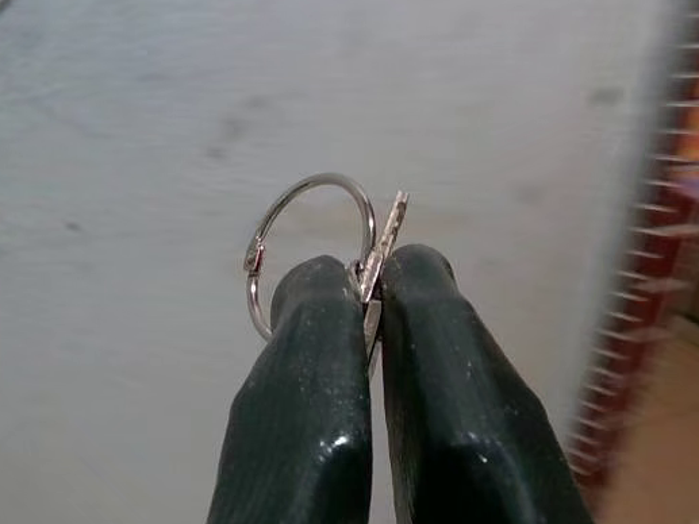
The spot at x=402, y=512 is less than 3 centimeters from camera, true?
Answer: no
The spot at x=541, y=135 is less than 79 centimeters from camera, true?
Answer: yes
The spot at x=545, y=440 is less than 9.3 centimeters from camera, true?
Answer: yes
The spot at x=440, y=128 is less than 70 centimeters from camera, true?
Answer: yes
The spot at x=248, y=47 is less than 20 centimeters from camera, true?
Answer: no
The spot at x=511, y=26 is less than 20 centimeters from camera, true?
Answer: no
